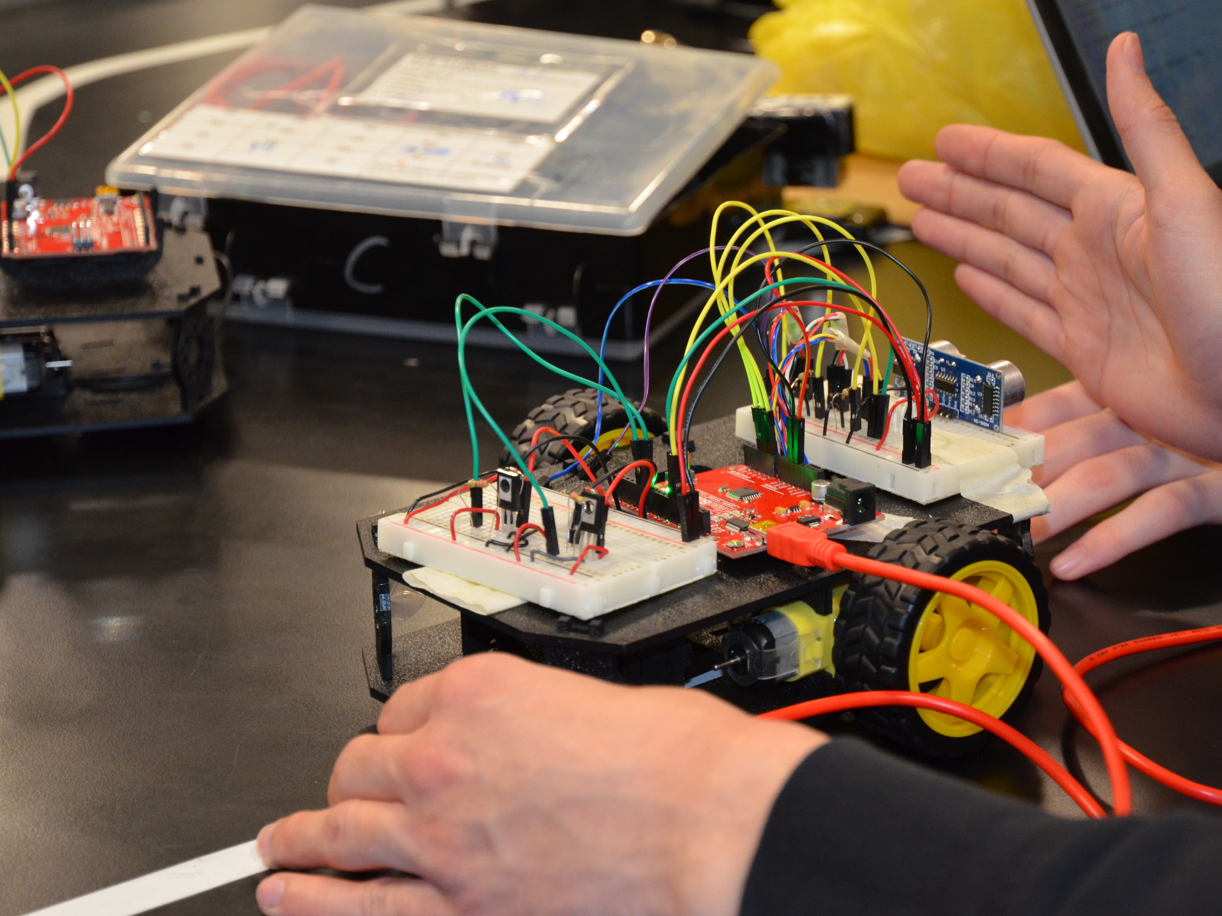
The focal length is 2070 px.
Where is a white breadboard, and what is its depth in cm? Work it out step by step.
Pixel: (543, 574)
Edge pixels: (378, 540), (713, 571)
Apparent size = √((713 − 378)² + (571 − 540)²) = 336 px
Physical size ≈ 9.3 cm
Depth = focal length × physical size / apparent size = 2070 × 9.3 / 336 = 57.3 cm
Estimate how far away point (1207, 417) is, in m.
0.691
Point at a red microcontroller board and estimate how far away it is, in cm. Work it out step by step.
Pixel: (754, 507)
Edge pixels: (649, 516), (841, 517)
Apparent size = √((841 − 649)² + (517 − 516)²) = 192 px
Physical size ≈ 5.7 cm
Depth = focal length × physical size / apparent size = 2070 × 5.7 / 192 = 61.5 cm
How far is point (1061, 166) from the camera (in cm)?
77.3
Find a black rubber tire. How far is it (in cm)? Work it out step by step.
Pixel: (900, 615)
Edge pixels: (875, 732), (957, 527)
Apparent size = √((957 − 875)² + (732 − 527)²) = 221 px
Physical size ≈ 6.1 cm
Depth = focal length × physical size / apparent size = 2070 × 6.1 / 221 = 57.1 cm
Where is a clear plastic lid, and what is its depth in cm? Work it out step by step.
Pixel: (449, 125)
Edge pixels: (114, 159), (744, 114)
Apparent size = √((744 − 114)² + (159 − 114)²) = 632 px
Physical size ≈ 28.8 cm
Depth = focal length × physical size / apparent size = 2070 × 28.8 / 632 = 94.3 cm
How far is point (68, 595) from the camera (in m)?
0.677
